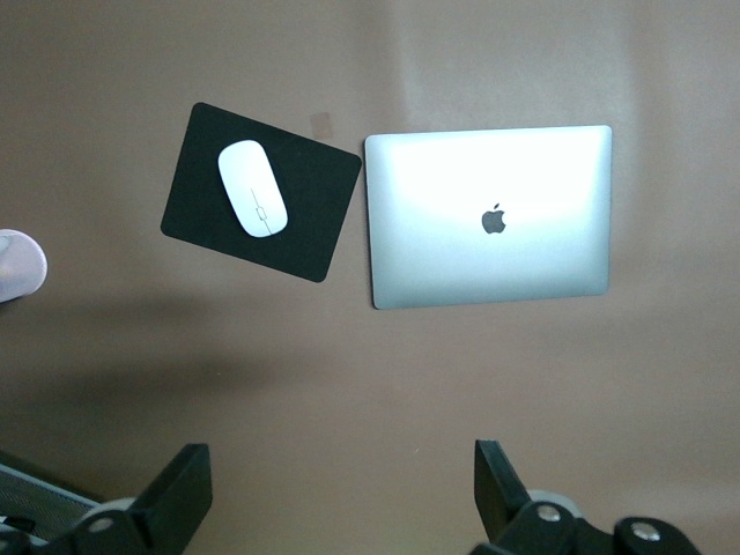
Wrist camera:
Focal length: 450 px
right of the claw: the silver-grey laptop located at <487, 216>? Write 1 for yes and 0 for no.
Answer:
1
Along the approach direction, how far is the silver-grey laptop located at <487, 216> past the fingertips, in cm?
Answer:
39.9 cm
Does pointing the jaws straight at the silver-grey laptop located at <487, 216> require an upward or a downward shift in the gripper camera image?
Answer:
up
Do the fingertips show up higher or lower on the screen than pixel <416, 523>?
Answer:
higher
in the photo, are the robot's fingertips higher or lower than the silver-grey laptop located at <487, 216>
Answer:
lower
